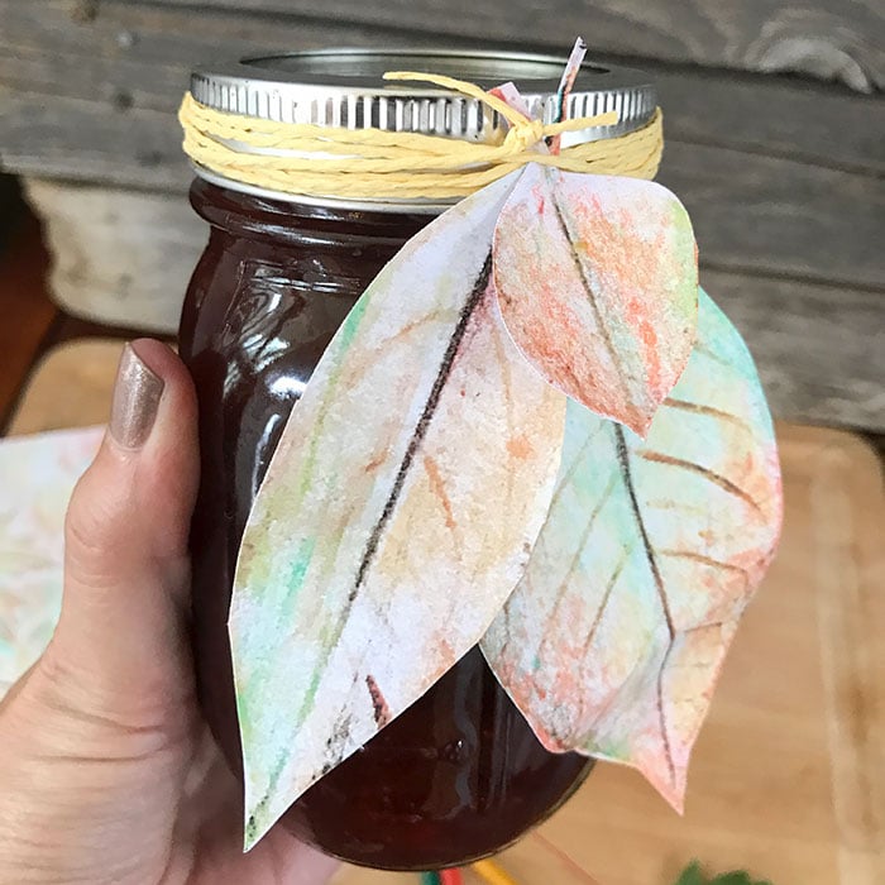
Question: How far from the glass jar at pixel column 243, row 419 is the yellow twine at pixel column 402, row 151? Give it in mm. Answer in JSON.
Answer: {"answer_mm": 54}

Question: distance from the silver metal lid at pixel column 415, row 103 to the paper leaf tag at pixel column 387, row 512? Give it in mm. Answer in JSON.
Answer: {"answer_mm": 60}

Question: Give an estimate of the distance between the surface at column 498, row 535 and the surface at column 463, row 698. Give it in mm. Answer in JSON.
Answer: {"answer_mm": 38}

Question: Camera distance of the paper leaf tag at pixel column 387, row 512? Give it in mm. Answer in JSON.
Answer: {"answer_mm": 221}

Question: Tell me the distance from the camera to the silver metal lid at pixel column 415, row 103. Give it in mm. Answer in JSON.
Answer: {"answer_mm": 216}

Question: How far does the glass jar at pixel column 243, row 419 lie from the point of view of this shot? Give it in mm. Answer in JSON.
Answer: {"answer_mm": 243}

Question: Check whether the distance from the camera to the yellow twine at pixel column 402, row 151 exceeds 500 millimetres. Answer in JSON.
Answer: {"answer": false}

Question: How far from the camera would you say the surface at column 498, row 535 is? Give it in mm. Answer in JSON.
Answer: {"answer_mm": 221}

